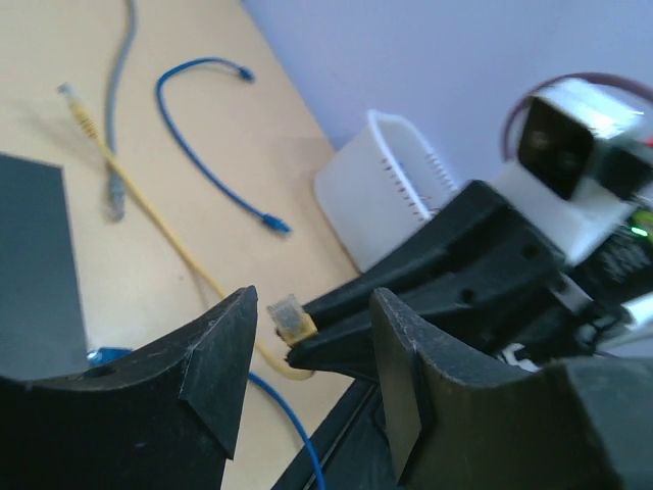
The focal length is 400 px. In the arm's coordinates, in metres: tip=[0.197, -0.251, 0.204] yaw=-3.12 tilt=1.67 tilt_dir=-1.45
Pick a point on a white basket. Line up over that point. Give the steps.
White basket: at (384, 184)
Where the gripper would land: (287, 311)
Error right in the image ~ 0.191 m
Error up in the image ~ 0.358 m
Image right, in the arm's axes = (cos(yaw), sin(yaw)) = (cos(-3.12), sin(-3.12)) = (-1.000, -0.022)
Image up, in the arm's axes = (-sin(yaw), cos(yaw)) = (0.022, -1.000)
Move = error right * image right + error up * image up = 0.191 * (-1.000, -0.022) + 0.358 * (0.022, -1.000) = (-0.183, -0.362) m
New position = tip + move = (0.197, -0.251) + (-0.183, -0.362) = (0.014, -0.613) m
Length of the move = sqrt((-0.183)**2 + (-0.362)**2) = 0.406 m
Lined up before moving (within 0.02 m)? 0.406 >= 0.02, so no
